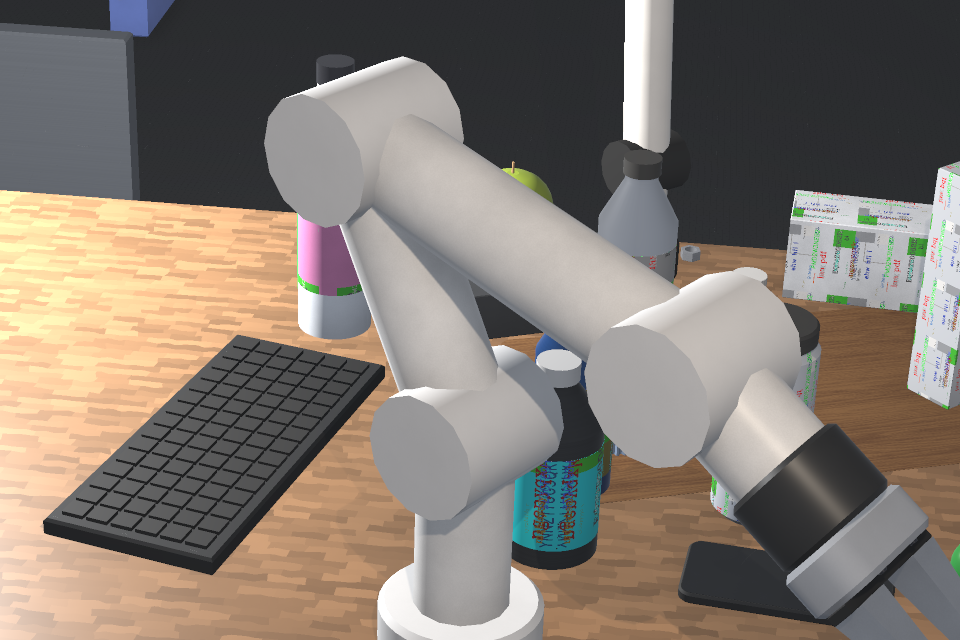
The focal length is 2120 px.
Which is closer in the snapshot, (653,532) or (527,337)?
(653,532)

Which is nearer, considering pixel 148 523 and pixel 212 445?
pixel 148 523

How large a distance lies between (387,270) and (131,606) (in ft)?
1.03

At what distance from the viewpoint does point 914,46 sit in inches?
171.79

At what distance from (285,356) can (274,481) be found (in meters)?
0.18

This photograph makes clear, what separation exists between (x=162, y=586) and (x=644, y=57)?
2.069 ft

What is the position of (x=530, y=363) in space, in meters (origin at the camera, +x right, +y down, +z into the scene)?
(0.031, 0.027, 1.308)

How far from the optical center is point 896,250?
1.80m

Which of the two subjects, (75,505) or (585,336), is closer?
(585,336)

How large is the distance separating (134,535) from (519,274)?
413 mm

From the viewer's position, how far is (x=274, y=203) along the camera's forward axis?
3563 mm

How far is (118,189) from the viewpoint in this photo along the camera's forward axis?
10.316 feet

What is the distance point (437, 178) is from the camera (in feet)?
3.98

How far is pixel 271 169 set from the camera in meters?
1.27

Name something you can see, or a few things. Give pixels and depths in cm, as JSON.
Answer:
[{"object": "keyboard", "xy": [216, 454], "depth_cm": 154.3}, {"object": "nut", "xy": [690, 253], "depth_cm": 189.3}]

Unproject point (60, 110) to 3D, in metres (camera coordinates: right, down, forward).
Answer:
(-0.611, -0.305, 3.096)

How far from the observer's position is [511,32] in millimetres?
4356

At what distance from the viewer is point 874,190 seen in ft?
12.13
